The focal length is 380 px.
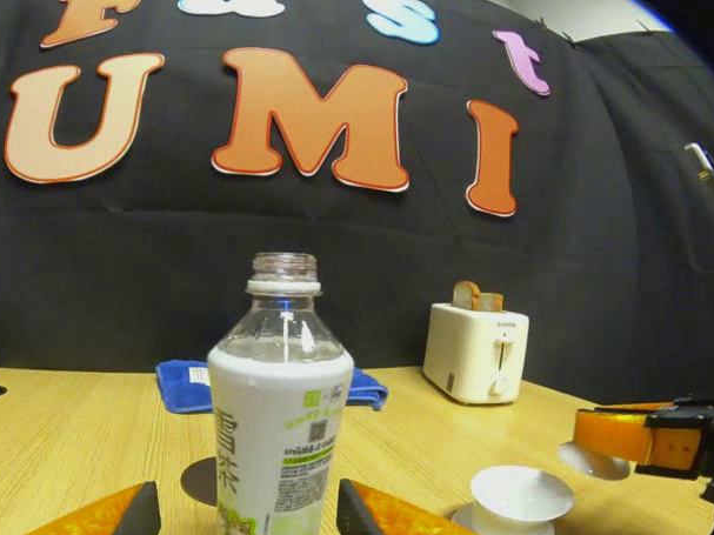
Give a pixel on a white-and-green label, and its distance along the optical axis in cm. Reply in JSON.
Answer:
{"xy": [275, 449], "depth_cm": 11.2}

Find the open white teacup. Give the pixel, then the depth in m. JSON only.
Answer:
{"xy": [521, 494], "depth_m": 0.187}

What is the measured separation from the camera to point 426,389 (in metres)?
0.625

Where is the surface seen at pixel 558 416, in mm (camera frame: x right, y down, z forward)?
(345, 240, 503)

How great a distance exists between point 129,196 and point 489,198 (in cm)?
67.5

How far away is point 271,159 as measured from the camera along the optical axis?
2.008ft

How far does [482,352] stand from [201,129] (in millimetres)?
610

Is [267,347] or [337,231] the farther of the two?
[337,231]

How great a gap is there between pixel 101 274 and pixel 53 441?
13.38 inches

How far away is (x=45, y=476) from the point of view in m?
0.184

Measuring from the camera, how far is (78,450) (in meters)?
0.247

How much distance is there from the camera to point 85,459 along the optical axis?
236 millimetres

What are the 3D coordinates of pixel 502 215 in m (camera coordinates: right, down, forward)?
(0.312, -0.130, 0.749)

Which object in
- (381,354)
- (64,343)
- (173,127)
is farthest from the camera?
(381,354)

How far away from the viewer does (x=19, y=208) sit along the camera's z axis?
0.448 meters

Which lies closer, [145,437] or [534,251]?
[145,437]

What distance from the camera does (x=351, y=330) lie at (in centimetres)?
68.3

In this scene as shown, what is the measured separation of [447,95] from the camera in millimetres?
745

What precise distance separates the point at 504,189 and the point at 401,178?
23.6cm
